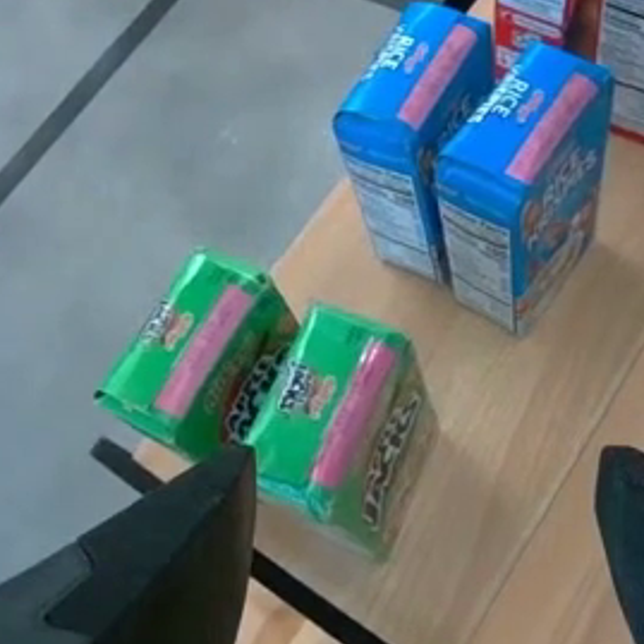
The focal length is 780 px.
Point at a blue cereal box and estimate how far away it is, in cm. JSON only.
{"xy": [518, 173], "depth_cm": 29.6}
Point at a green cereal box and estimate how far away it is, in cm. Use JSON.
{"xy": [195, 374], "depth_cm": 28.9}
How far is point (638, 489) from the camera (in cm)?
9.3
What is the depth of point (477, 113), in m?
0.309
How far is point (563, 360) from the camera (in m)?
0.393
